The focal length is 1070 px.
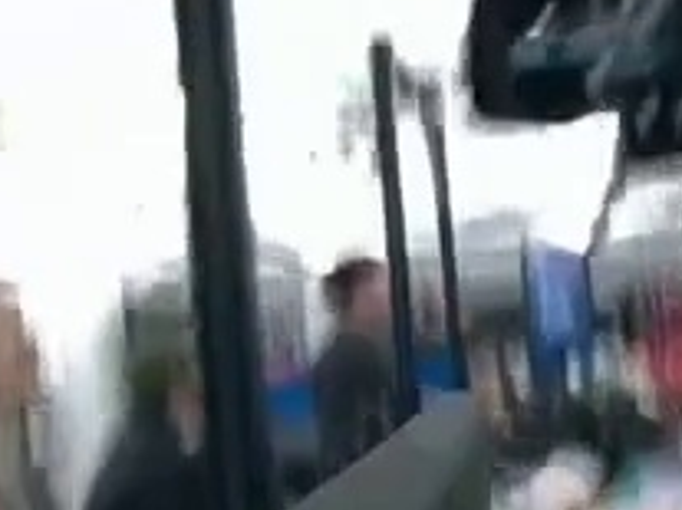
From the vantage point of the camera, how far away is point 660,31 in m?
0.31

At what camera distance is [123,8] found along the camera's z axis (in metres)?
3.36

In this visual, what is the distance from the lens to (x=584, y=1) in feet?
1.08

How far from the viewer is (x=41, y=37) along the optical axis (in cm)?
344.1

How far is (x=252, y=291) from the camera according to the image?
0.70 m

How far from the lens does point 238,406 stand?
0.70 meters

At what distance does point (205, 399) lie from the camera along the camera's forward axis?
0.71 metres

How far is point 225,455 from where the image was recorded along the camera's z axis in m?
0.70
